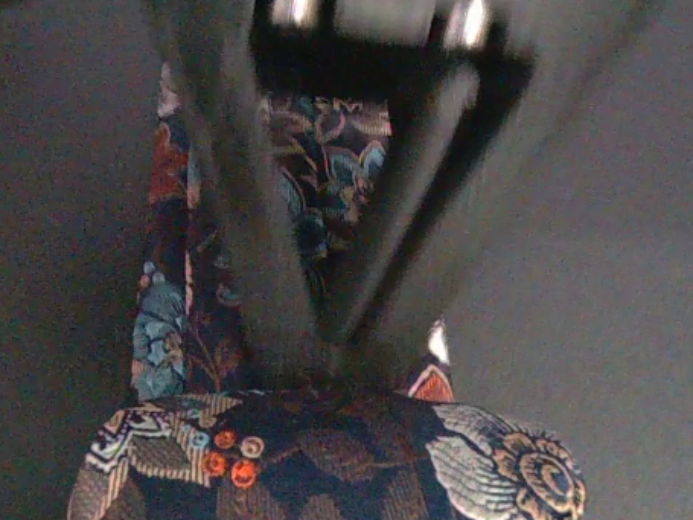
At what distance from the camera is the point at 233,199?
78mm

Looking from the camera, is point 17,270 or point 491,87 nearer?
point 491,87

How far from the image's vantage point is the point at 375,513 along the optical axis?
6.2 cm

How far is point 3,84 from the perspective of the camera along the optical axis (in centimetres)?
17.5

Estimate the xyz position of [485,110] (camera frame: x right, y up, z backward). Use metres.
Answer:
(0.018, 0.020, -0.083)

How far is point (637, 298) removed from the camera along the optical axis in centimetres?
15.2

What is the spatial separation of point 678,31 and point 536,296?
13.4cm

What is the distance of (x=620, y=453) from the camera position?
0.420 ft

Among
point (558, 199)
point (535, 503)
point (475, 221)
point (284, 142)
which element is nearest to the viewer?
point (535, 503)

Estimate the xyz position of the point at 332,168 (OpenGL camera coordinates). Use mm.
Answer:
(-3, 19, -126)

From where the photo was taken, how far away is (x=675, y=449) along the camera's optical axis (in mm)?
130

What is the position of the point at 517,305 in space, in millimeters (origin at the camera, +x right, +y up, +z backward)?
(41, -11, -147)

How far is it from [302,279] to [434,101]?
0.030 meters

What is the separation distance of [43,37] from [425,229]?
0.542 feet

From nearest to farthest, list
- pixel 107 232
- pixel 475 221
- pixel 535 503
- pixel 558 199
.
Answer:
pixel 535 503 < pixel 475 221 < pixel 107 232 < pixel 558 199

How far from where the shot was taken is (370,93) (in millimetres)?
89

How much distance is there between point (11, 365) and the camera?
0.408 feet

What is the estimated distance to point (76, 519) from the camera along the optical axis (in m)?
0.062

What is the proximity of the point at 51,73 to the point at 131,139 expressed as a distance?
40 millimetres

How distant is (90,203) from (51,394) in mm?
53

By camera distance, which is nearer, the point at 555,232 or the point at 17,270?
the point at 17,270

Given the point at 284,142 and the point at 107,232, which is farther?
the point at 107,232

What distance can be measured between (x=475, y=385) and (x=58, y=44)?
0.164 metres
